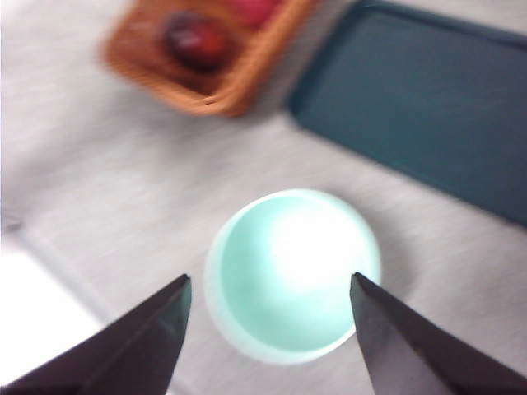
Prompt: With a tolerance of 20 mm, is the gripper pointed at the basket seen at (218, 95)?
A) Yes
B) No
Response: B

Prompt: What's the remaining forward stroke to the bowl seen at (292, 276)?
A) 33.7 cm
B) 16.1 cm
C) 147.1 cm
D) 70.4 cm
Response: B

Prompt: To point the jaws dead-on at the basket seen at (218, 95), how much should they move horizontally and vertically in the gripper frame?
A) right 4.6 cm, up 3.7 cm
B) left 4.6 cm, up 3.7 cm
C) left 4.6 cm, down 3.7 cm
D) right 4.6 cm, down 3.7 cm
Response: B

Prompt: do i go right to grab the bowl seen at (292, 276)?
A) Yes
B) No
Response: A

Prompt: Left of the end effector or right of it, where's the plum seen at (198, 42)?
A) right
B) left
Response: B

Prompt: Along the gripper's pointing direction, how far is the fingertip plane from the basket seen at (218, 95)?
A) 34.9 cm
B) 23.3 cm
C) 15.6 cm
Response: B

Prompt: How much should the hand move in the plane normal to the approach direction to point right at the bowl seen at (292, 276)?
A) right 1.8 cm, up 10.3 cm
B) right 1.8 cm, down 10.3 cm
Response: B

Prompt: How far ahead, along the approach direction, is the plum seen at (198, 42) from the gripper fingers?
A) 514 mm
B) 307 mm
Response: B

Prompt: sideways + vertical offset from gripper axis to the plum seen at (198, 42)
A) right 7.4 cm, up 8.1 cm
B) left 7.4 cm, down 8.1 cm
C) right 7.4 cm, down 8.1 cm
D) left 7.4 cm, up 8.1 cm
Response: D

